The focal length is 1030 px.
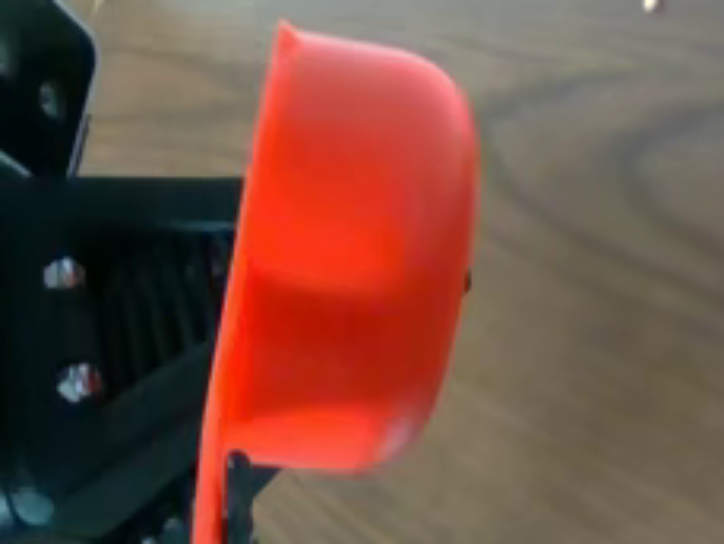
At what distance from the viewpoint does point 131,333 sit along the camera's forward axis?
0.574 ft

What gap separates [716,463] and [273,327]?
0.27 meters

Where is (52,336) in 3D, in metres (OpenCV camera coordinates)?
(-0.052, 0.011, 0.167)

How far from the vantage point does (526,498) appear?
40.4 centimetres

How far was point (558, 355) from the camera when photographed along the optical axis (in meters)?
0.42

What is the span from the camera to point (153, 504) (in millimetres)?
183

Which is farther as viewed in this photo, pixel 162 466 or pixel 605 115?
pixel 605 115

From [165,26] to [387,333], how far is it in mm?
709

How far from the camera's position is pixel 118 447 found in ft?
0.52

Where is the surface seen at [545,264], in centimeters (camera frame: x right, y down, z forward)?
(7.2, -0.3, 44.6)

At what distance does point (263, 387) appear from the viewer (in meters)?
0.13

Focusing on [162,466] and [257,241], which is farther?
[162,466]

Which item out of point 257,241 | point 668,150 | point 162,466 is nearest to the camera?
point 257,241

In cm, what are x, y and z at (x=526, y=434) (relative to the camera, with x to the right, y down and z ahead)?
(6.1, 6.4, 41.8)

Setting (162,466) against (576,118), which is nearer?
(162,466)

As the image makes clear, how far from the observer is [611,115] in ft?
1.49

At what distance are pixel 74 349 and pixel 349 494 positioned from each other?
314 millimetres

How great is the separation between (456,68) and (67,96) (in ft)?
1.08

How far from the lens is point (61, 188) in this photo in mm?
181

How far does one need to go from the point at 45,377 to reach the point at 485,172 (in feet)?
1.15

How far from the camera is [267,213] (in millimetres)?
127

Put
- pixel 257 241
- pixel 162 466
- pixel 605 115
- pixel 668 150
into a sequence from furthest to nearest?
pixel 605 115 > pixel 668 150 > pixel 162 466 > pixel 257 241

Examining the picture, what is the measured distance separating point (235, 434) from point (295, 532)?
35.7 centimetres
